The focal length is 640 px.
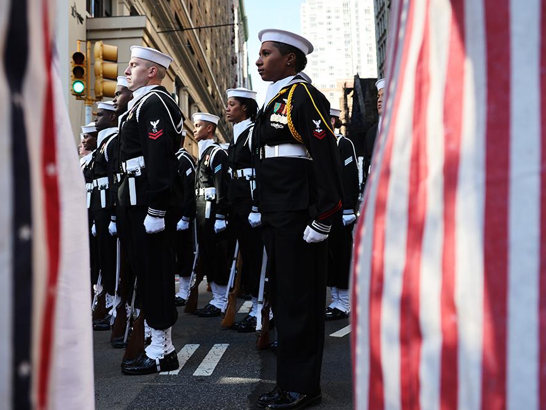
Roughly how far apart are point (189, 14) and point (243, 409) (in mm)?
27643

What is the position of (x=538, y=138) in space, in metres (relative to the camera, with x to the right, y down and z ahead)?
(0.32, -0.08, 0.78)

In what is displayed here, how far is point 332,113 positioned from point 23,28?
809 centimetres

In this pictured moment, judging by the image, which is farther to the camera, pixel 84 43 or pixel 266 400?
pixel 84 43

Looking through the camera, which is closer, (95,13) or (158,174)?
(158,174)

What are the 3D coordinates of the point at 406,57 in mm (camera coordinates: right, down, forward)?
(192, -213, 927)

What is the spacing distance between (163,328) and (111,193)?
1.38 m

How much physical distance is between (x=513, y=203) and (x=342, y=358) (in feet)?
11.5

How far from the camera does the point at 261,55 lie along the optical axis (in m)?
3.67

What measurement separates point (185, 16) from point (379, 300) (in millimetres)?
26748

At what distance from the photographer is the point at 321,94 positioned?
332 centimetres

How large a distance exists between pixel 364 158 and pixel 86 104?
4.50m

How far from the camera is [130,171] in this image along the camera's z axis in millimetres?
4031

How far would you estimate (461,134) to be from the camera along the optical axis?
2.69 ft

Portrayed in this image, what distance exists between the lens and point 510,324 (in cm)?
76

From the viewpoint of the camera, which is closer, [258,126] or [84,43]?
[258,126]

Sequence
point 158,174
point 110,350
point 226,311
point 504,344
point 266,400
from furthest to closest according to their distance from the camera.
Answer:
point 226,311
point 110,350
point 158,174
point 266,400
point 504,344

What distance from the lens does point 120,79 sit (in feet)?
19.7

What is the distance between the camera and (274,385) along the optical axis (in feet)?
11.7

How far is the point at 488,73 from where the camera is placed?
814mm

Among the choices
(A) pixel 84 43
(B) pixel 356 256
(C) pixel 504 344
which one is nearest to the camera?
(C) pixel 504 344

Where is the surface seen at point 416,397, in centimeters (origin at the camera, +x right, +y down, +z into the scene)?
(19, 25, 83)

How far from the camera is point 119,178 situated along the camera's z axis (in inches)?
168
